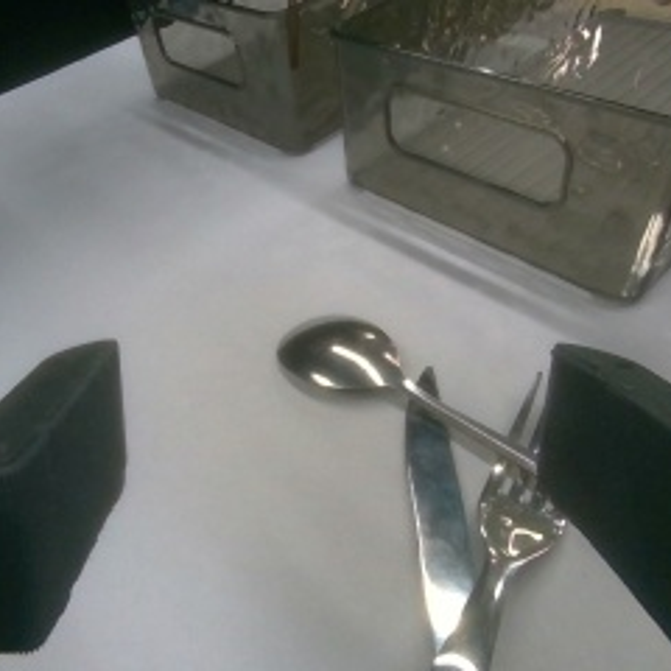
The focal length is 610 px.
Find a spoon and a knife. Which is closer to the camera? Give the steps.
Spoon: pixel (339, 356), depth ≈ 23.3 cm
Knife: pixel (434, 493), depth ≈ 18.6 cm
Depths: 18.6 < 23.3
Closer: knife
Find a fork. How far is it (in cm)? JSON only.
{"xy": [521, 521], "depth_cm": 17.8}
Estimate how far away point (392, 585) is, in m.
0.173
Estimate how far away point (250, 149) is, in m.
0.354
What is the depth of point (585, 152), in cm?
20.1
